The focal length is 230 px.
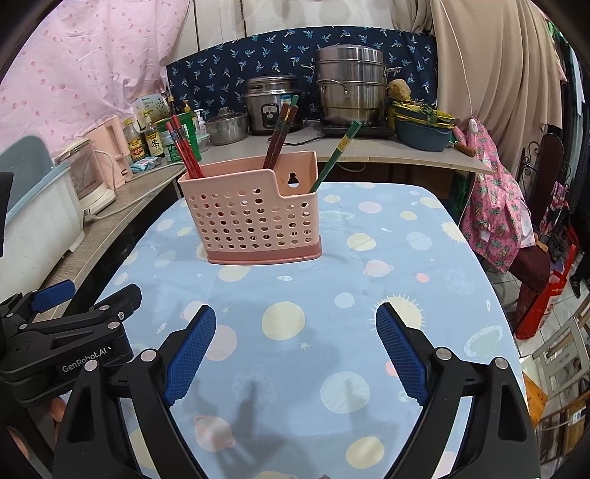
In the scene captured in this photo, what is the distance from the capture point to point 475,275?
0.887 feet

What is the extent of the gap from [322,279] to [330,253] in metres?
0.05

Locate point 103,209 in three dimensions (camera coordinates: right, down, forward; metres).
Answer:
(-0.545, -0.108, 0.465)

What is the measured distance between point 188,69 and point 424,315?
4.663 ft

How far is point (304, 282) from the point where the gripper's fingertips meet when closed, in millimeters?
177

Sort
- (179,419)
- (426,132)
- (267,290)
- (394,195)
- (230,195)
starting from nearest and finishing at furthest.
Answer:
(179,419)
(230,195)
(267,290)
(394,195)
(426,132)

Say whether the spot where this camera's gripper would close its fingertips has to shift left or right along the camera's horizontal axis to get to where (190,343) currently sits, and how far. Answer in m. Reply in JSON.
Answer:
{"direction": "left", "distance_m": 0.046}

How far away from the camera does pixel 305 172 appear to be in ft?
1.03

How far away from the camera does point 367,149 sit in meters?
0.65

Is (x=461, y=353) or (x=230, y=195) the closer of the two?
(x=461, y=353)

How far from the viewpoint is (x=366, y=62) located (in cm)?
56.1

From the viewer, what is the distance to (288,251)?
0.33 meters

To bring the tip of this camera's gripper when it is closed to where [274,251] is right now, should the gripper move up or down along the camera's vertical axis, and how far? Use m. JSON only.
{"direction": "up", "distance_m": 0.030}

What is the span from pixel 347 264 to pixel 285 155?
17.6 cm

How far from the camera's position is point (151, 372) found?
0.200ft

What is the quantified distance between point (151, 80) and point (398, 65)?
1253 millimetres

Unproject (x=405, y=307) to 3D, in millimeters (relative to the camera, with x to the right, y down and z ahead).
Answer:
(135, 74, 255)

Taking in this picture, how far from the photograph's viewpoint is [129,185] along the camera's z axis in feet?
1.89

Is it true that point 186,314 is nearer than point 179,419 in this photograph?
No

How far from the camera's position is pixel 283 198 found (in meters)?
0.28

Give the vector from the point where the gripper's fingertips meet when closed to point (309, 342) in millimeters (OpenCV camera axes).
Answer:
(13, 69, 109)

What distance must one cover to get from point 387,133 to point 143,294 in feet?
2.91

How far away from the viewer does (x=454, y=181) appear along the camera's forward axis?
0.72m

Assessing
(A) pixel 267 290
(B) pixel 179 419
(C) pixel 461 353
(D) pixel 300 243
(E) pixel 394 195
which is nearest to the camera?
(B) pixel 179 419

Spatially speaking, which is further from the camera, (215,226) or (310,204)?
(215,226)

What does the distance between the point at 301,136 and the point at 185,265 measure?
679 mm

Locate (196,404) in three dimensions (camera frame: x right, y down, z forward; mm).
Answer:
(-107, 168, 185)
